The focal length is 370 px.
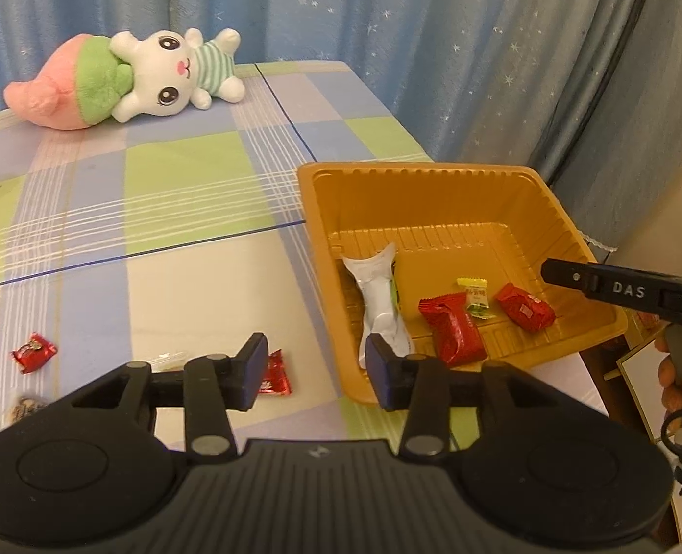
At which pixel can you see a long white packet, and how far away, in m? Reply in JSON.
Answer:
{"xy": [378, 305], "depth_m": 0.282}

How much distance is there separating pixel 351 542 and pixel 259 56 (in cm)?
77.1

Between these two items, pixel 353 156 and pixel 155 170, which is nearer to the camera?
pixel 155 170

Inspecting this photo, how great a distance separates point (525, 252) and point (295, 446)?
380 millimetres

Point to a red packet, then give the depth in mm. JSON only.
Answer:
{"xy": [454, 336], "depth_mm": 268}

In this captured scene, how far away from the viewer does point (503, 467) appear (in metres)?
0.054

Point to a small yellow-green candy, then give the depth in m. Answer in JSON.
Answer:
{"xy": [475, 298], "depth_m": 0.311}

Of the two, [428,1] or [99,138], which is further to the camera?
[428,1]

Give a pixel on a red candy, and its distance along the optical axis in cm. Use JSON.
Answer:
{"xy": [34, 352], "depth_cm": 21.0}

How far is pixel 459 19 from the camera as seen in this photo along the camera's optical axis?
0.637 m

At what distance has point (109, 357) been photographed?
24.0 centimetres

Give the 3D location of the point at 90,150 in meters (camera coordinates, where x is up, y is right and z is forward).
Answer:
(0.159, -0.319, 0.368)

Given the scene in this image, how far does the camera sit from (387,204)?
1.130 ft

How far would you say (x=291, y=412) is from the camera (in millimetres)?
247

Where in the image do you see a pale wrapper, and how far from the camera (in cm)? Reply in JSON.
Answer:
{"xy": [171, 359], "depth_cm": 25.2}

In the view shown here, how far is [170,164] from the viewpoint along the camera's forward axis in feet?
1.219

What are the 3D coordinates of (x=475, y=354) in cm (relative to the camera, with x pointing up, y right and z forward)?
(-6.1, 10.5, 26.8)

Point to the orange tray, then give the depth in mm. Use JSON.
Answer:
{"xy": [426, 172], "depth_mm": 333}

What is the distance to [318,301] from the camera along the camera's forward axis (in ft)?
1.002

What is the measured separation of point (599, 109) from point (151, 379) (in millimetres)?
1280

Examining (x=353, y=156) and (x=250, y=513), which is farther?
(x=353, y=156)

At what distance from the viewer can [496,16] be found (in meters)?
0.709

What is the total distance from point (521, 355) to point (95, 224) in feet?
1.290
